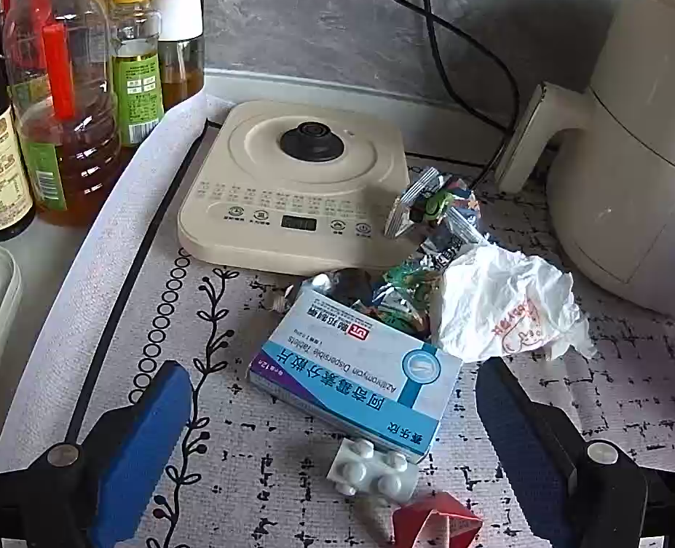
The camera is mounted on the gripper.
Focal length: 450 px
Query: Going by depth from the camera, is the white blister pack at (373, 470) the nearer one relative to the crumpled white wrapper at (507, 308)?
A: No B: Yes
Result: B: Yes
Query: Going by depth from the camera, is the point at (84, 6) the nearer one relative to the red folded paper at (409, 529)?
A: Yes B: No
Result: B: No
Query: Going by depth from the camera, is the point at (250, 474) the nearer one relative to the point at (220, 105)?
A: No B: Yes
Result: B: Yes
Query: Going by depth from the camera, is the point at (580, 82) the nearer one relative to the point at (585, 451)?
A: Yes B: No
Result: B: No
Query: Going by depth from the camera, is the point at (2, 5) the nearer one relative to the point at (60, 429)?
A: No B: Yes
Result: A: No
